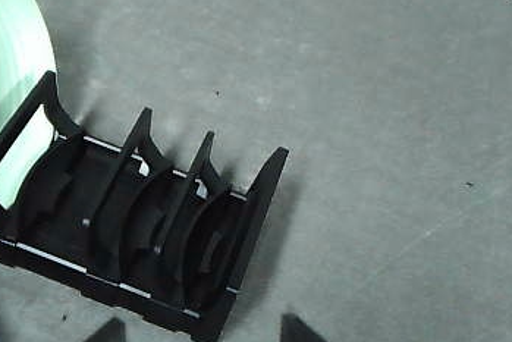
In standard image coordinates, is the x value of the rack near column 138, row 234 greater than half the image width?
No
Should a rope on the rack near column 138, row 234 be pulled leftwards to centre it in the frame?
No
